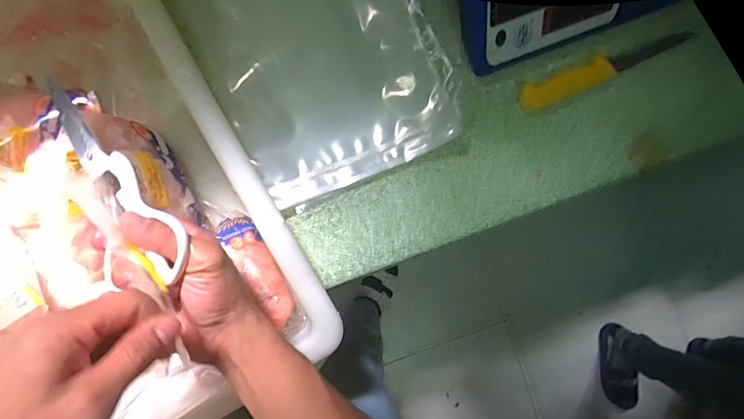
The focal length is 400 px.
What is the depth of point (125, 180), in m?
0.30
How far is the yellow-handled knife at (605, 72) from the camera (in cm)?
52.3
